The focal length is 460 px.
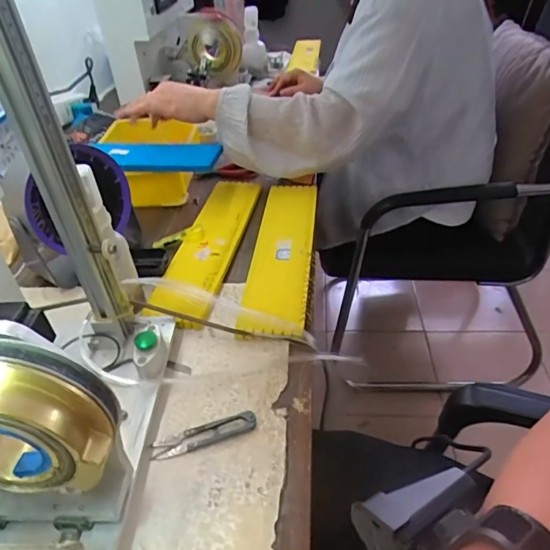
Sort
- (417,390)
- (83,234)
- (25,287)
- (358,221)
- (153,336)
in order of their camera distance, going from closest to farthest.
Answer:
1. (83,234)
2. (153,336)
3. (25,287)
4. (358,221)
5. (417,390)

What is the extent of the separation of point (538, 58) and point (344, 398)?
86.6 centimetres

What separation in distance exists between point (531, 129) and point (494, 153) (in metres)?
0.078

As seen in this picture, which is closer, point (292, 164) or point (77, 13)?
point (292, 164)

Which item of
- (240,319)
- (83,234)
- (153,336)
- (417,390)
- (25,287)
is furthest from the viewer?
(417,390)

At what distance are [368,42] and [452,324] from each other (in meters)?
1.332

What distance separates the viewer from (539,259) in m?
1.013

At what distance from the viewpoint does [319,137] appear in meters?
0.724

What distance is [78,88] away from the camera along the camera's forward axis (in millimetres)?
1074

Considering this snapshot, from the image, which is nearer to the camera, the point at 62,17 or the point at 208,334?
the point at 208,334

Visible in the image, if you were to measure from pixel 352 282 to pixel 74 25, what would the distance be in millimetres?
843

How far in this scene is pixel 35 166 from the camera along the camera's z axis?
0.387 meters

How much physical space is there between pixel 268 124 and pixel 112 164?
240 mm

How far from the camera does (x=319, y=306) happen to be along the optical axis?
157.1 centimetres

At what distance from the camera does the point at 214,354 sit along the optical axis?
20.97 inches

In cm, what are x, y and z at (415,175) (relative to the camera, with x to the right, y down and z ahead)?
(26.9, -19.0, 89.0)

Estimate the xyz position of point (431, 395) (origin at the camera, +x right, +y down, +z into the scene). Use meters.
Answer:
(0.421, 0.323, 1.245)

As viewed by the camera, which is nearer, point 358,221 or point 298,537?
point 298,537

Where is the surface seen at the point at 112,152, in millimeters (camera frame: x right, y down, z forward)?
(-262, -198, 750)

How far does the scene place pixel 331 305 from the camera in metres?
1.607

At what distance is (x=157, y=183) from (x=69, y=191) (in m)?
0.349

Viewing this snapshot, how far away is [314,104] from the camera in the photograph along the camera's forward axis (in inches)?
27.29

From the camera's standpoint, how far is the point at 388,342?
4.548 ft
